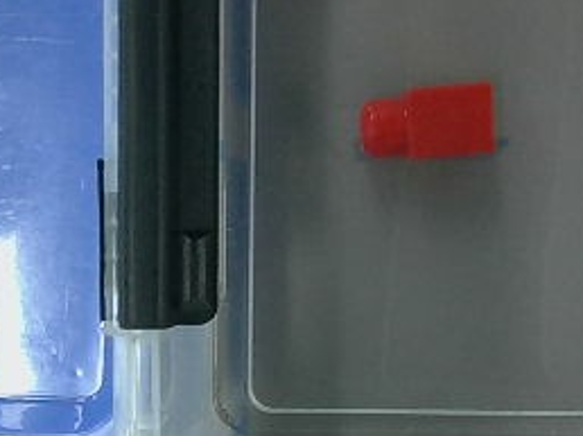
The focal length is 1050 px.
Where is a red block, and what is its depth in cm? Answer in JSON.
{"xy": [437, 120], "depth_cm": 46.4}
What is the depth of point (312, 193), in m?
0.502
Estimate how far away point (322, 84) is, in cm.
49.6
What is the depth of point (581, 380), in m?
0.511
